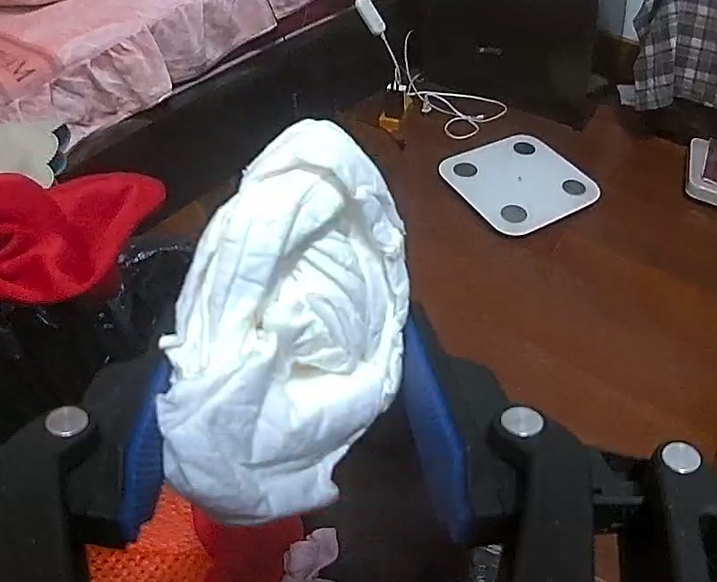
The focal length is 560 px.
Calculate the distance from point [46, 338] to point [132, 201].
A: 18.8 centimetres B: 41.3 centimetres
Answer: A
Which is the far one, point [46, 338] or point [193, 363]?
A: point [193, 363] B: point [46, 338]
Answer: B
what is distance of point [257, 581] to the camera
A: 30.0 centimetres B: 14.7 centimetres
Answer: A
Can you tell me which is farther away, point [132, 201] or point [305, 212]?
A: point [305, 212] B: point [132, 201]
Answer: B
